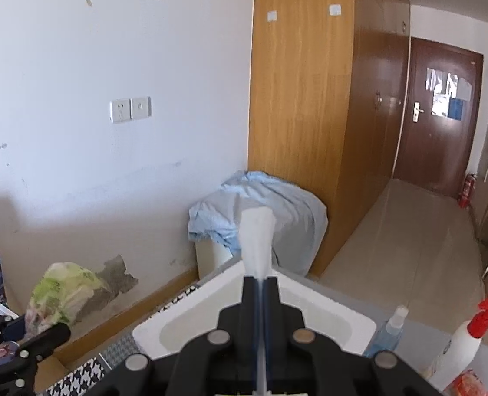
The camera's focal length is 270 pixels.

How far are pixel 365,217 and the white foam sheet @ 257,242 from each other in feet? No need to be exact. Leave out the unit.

8

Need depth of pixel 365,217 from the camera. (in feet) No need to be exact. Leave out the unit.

7

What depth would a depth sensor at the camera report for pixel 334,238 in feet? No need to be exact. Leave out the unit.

5

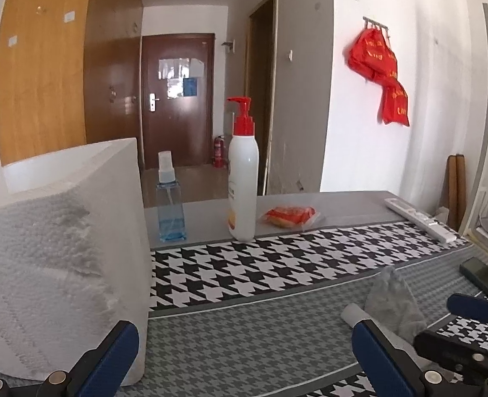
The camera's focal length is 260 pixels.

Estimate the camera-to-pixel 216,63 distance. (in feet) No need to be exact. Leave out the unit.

11

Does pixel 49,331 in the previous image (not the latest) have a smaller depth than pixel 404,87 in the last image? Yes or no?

yes

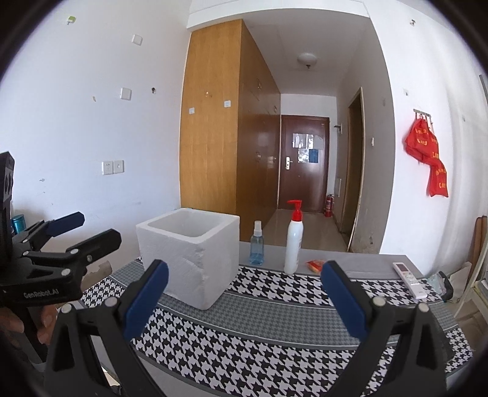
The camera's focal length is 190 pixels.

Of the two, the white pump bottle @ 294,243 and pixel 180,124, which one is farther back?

pixel 180,124

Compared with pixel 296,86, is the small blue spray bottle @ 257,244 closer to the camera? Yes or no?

yes

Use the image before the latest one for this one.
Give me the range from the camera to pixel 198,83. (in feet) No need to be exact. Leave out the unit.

11

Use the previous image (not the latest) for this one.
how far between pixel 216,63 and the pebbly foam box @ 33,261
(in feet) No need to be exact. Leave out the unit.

13

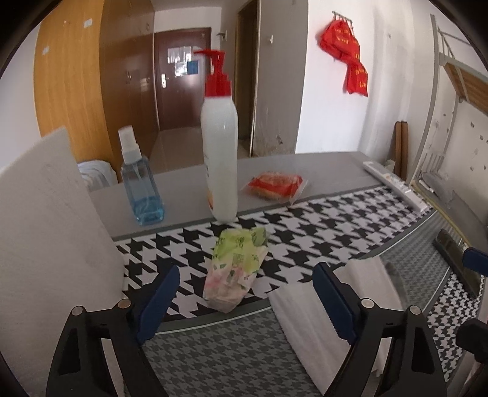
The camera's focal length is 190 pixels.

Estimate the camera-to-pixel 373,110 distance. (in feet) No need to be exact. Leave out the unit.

4

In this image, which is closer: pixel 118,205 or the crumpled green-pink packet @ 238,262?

crumpled green-pink packet @ 238,262

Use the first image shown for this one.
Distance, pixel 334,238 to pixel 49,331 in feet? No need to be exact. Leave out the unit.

5

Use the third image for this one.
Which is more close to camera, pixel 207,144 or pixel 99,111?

pixel 99,111

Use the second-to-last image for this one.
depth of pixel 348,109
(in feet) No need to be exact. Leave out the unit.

7

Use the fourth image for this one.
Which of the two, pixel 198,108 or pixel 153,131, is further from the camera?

pixel 198,108

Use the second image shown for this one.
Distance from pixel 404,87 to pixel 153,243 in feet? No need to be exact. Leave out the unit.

6

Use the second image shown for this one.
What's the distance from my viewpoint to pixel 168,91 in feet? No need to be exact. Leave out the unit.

11

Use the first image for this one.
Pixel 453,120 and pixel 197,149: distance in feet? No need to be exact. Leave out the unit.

11

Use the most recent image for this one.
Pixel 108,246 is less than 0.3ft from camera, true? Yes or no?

no

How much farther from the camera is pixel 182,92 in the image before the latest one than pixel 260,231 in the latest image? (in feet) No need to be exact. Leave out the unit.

4

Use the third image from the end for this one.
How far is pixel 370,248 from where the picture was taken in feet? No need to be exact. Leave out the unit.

1

